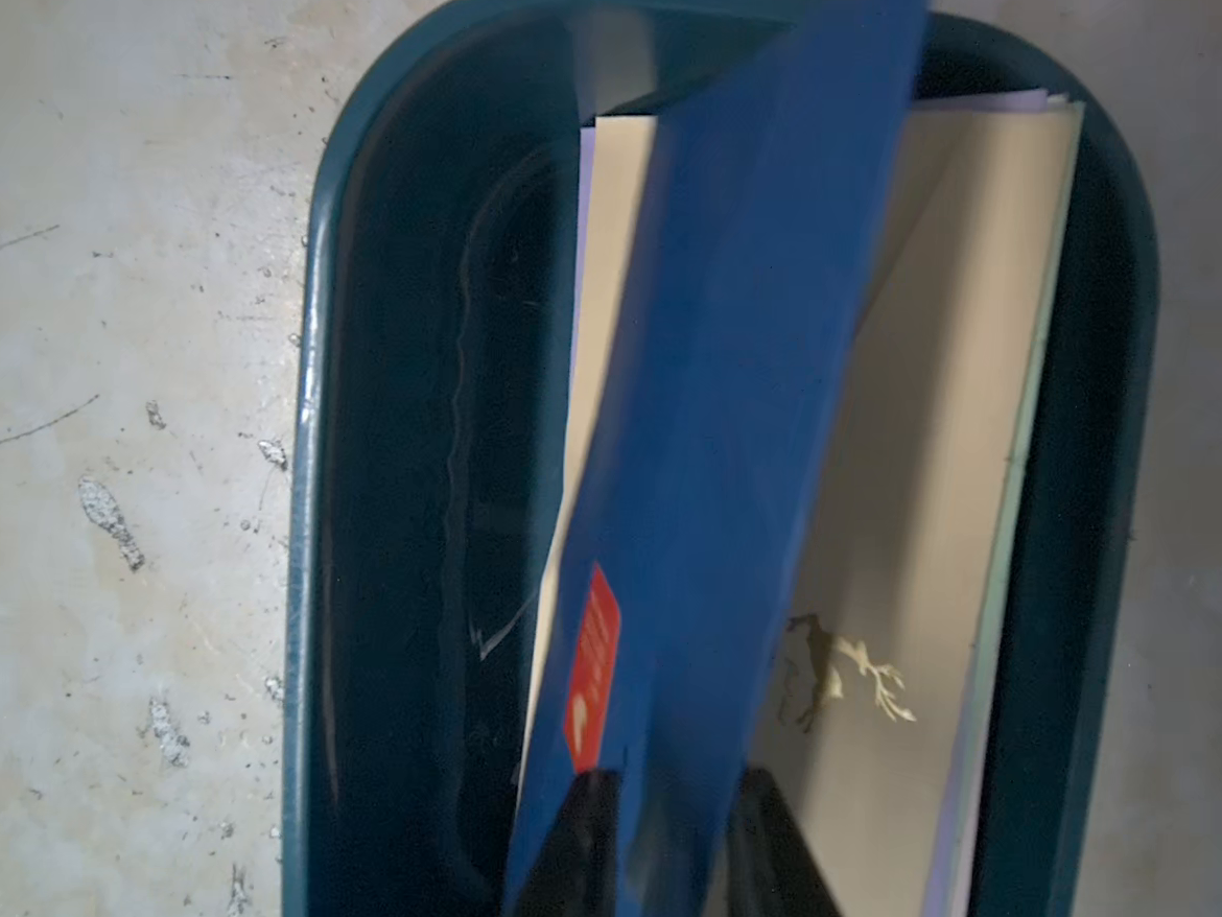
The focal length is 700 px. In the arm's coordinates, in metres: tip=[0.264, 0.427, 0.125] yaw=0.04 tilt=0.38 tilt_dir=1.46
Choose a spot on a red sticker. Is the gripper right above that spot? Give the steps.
Red sticker: at (595, 666)
Going straight down, the gripper lands at: (651, 811)
Gap right in the image ≈ -0.008 m
Gap up in the image ≈ 0.005 m
Image right, in the arm's axes = (cos(yaw), sin(yaw)) = (cos(0.04), sin(0.04)) = (0.999, 0.040)
Image up, in the arm's axes = (-sin(yaw), cos(yaw)) = (-0.040, 0.999)
Move = gap right × image right + gap up × image up = -0.008 × (0.999, 0.040) + 0.005 × (-0.040, 0.999) = (-0.008, 0.005) m
New position = tip + move = (0.264, 0.427) + (-0.008, 0.005) = (0.256, 0.432) m
Length of the move = √((-0.008)² + 0.005²) = 0.009 m
Lined up (within 0.02 m)? 0.009 < 0.02, so yes
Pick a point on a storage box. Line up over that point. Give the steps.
Storage box: at (376, 560)
Going straight down, the gripper lands at: (651, 811)
Gap right in the image ≈ -0.060 m
Gap up in the image ≈ 0.012 m
Image right, in the arm's axes = (cos(yaw), sin(yaw)) = (cos(0.04), sin(0.04)) = (0.999, 0.040)
Image up, in the arm's axes = (-sin(yaw), cos(yaw)) = (-0.040, 0.999)
Move = gap right × image right + gap up × image up = -0.060 × (0.999, 0.040) + 0.012 × (-0.040, 0.999) = (-0.060, 0.010) m
New position = tip + move = (0.264, 0.427) + (-0.060, 0.010) = (0.204, 0.437) m
Length of the move = √((-0.060)² + 0.010²) = 0.061 m
Lined up already (within 0.02 m)? 0.061 ≥ 0.02, so no
